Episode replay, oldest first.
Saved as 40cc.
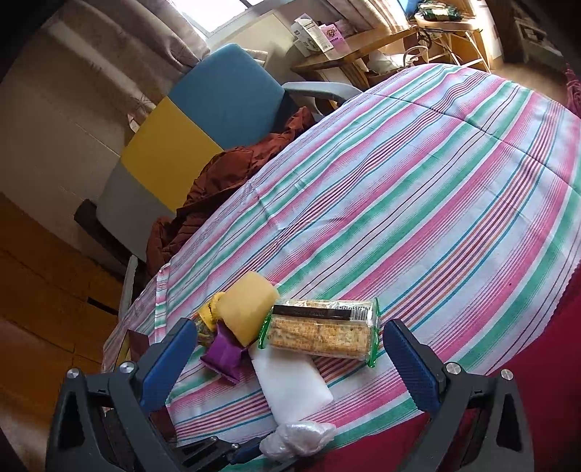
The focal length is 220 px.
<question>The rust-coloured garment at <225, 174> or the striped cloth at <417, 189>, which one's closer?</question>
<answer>The striped cloth.</answer>
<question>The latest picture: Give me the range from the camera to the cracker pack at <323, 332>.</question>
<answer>Approximately 7.0 inches.</answer>
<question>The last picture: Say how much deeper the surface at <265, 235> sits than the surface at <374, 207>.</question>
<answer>Approximately 3.8 inches.</answer>
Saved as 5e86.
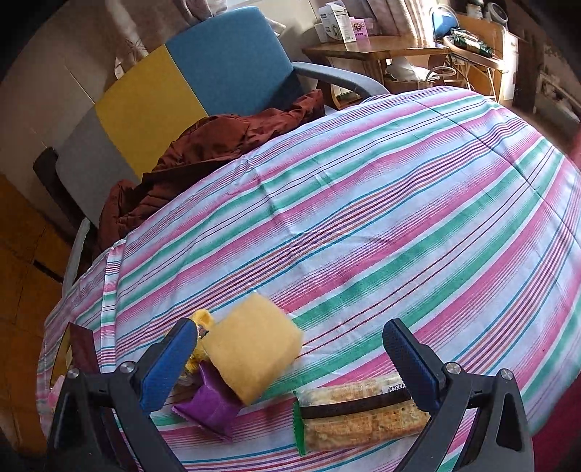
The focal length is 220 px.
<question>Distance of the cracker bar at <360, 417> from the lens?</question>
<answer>Approximately 4.5 inches.</answer>
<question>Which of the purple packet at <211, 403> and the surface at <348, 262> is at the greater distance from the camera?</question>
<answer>The surface at <348, 262>.</answer>
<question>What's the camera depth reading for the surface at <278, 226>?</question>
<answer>Approximately 9.8 inches.</answer>
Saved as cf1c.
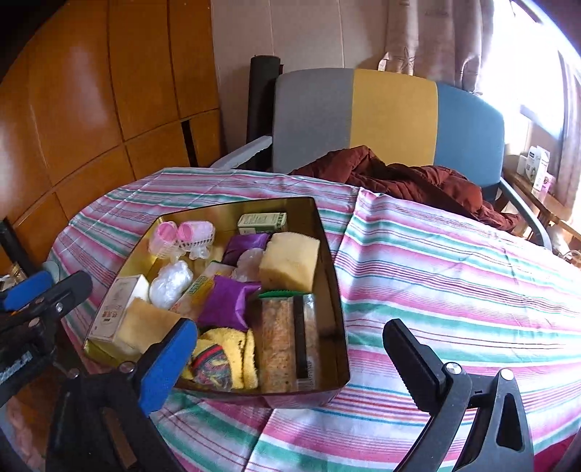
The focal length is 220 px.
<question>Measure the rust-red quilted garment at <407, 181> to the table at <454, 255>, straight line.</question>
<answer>Approximately 11.4 inches.</answer>
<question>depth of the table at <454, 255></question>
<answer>Approximately 12.0 inches.</answer>
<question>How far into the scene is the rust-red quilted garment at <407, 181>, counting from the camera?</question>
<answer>Approximately 20.3 inches.</answer>
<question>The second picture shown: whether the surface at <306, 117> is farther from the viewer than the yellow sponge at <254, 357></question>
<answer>Yes.</answer>
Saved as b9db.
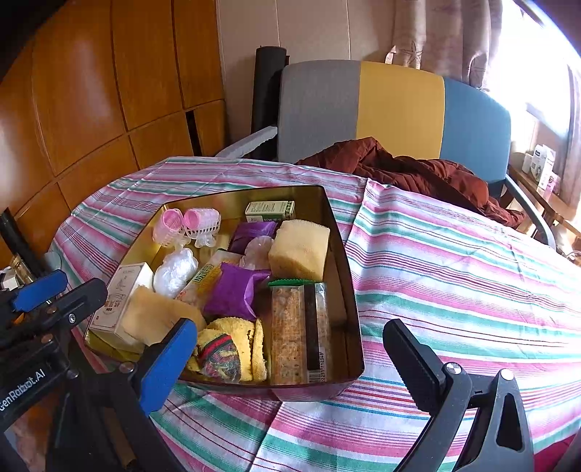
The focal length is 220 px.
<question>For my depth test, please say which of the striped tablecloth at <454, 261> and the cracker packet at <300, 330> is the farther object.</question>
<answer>The striped tablecloth.</answer>
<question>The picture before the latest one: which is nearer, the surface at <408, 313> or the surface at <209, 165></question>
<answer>The surface at <408, 313>.</answer>
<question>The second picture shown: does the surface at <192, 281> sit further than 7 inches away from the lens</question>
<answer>Yes.</answer>
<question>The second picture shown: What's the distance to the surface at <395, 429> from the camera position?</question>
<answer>Approximately 4.0 inches.</answer>
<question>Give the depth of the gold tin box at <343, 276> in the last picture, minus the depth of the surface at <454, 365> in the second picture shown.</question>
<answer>6.1 inches.</answer>
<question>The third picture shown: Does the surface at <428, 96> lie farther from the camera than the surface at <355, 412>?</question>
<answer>Yes.</answer>
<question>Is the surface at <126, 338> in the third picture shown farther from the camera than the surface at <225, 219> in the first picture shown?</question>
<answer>No.</answer>
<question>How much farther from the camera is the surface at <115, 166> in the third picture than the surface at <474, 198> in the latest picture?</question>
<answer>10.2 inches.</answer>
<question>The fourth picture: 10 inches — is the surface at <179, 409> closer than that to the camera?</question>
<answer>Yes.</answer>
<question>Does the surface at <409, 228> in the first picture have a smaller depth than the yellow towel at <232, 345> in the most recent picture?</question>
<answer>No.</answer>
